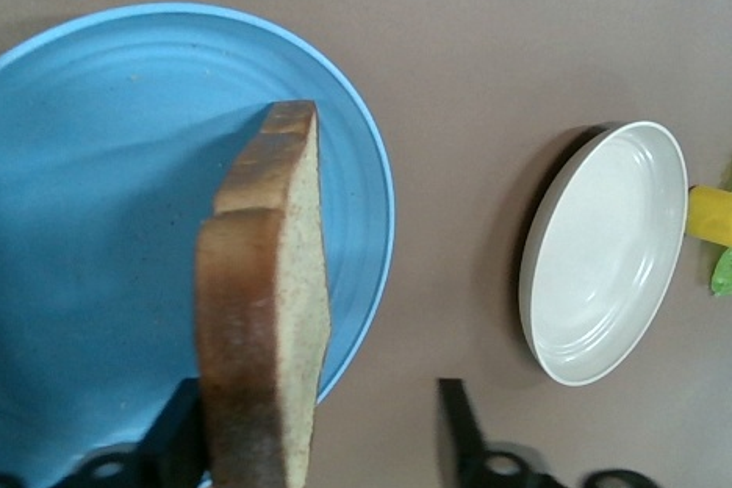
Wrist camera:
left/right distance from the fingertips to the slice located at column 260, row 249
Measure in cm. Number only. Count right as positive. -> -1.1
Depth estimate for the slice located at column 260, row 249, please. Measure in cm. Number only. -> 13.0
